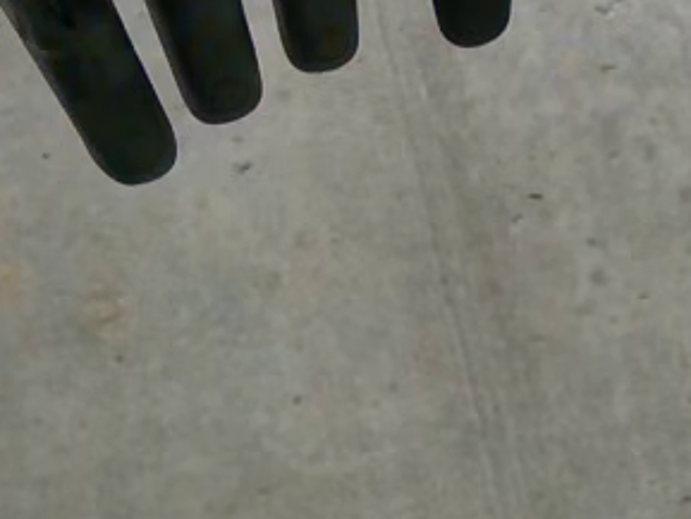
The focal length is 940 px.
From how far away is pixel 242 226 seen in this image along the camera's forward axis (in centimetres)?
69.1

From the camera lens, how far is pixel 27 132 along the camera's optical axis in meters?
0.686

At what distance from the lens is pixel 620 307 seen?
713 mm

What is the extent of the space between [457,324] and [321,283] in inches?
4.12

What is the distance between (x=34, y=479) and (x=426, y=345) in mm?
281

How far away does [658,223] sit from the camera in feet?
2.392

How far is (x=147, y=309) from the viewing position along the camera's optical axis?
0.673 meters

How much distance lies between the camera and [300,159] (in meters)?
0.705

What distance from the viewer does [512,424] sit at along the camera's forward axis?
686 mm

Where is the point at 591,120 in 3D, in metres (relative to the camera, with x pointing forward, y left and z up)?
(0.738, -0.196, 0.110)

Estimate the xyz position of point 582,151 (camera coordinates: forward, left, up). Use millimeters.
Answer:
(732, -187, 85)

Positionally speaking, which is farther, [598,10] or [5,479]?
[598,10]

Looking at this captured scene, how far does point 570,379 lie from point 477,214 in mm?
144

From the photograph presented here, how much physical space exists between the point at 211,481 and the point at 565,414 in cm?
26.3

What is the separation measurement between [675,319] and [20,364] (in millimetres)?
479

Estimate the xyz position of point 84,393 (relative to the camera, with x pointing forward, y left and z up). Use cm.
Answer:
(65.8, 17.4, -9.2)

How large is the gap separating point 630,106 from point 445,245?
194 mm

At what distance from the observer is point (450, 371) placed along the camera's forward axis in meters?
0.689

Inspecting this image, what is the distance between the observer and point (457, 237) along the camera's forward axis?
70.8 cm
